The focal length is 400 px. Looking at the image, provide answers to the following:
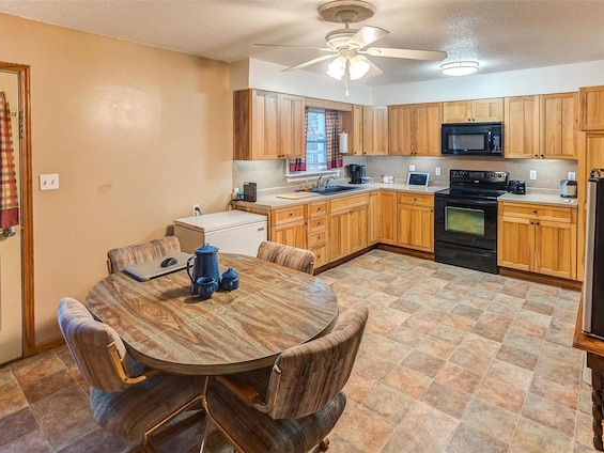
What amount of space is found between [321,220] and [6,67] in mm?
3167

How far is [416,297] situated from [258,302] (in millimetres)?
2549

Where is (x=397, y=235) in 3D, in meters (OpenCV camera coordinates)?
(1.36, 0.13, 5.61)

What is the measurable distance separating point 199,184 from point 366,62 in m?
2.23

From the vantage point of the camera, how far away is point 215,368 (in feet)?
4.78

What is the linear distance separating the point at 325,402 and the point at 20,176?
2768 mm

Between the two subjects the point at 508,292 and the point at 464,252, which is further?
the point at 464,252

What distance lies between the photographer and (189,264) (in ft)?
7.35

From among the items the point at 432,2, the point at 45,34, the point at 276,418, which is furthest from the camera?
the point at 45,34

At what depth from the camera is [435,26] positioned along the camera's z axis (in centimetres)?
295

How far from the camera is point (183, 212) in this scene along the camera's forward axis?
4.05 meters

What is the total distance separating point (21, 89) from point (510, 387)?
12.9 ft

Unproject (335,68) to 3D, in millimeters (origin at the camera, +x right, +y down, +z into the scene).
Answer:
(231, -1090, 2732)

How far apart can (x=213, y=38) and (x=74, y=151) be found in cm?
145

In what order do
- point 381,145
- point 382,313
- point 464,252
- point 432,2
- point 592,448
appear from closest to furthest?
point 592,448 < point 432,2 < point 382,313 < point 464,252 < point 381,145

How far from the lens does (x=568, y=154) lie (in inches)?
172

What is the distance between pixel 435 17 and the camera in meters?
2.77

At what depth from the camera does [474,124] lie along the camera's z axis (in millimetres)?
4973

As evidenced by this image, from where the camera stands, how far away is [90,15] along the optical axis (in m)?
2.80

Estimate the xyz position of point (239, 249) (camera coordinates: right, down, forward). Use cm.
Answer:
(-60, 22, 390)

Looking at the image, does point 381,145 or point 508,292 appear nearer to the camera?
point 508,292

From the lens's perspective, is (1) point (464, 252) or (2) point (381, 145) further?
(2) point (381, 145)

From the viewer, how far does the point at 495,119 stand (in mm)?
4843
